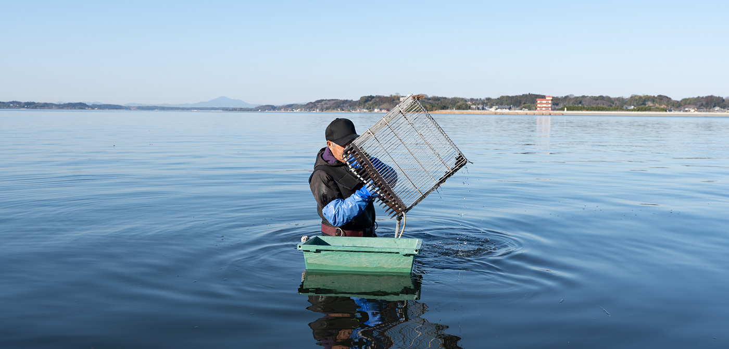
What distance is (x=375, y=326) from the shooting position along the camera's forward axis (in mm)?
4914

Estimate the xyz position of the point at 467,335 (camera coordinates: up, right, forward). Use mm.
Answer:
(-1531, 977, 4820)

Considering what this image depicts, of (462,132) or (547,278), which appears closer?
(547,278)

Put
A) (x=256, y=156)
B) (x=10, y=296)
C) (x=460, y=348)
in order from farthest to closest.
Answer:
(x=256, y=156), (x=10, y=296), (x=460, y=348)

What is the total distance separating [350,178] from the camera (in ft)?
19.5

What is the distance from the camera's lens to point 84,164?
58.8 ft

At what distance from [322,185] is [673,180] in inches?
553

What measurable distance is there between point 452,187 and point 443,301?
9.49 metres

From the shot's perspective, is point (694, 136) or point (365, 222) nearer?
point (365, 222)

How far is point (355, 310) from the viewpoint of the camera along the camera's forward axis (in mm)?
5293

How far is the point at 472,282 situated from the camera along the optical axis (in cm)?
635

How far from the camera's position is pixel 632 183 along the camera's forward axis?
1502 centimetres

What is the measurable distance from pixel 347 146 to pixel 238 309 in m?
2.09

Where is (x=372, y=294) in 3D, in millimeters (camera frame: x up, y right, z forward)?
(-1357, 91, 5738)

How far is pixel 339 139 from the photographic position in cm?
569

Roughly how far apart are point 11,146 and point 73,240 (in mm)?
20265

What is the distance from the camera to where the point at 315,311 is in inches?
210

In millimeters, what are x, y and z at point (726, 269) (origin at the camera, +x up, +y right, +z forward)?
(-1300, 4974, 6980)

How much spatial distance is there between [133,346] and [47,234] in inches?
201

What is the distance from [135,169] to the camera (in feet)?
55.1

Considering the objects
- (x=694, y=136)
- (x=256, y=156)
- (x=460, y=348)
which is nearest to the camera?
(x=460, y=348)

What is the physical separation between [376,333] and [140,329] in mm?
2276
